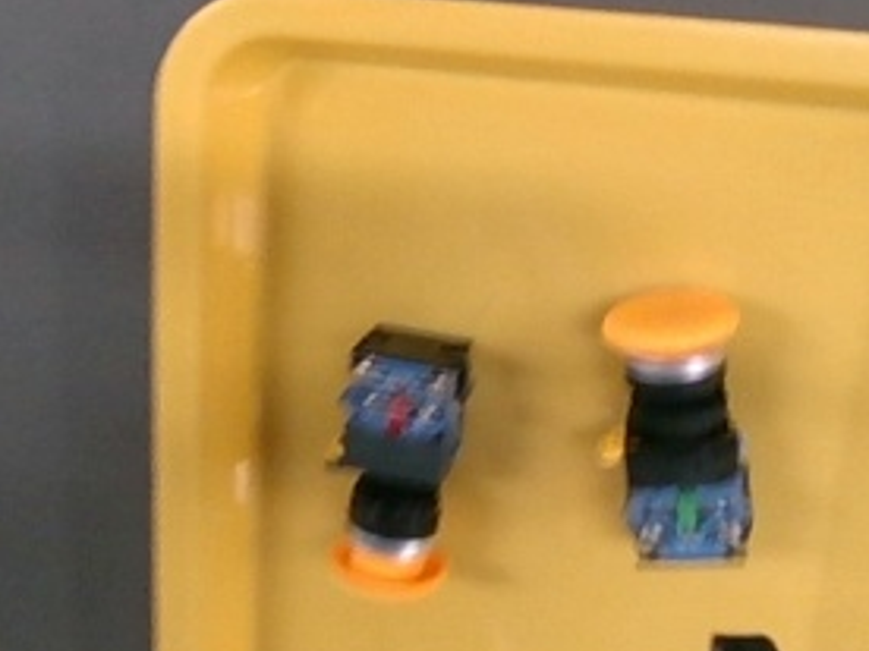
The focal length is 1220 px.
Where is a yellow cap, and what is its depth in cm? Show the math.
Position in the image: (675, 322)
Edge pixels: (602, 325), (735, 325)
Size in pixels = 735 − 602 = 133 px
Actual size ≈ 3.7 cm
Distance from the camera = focal length × actual size / size in pixels = 1220 × 3.7 / 133 = 33.9 cm
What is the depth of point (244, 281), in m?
0.393
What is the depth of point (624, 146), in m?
0.362
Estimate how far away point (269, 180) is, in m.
0.390
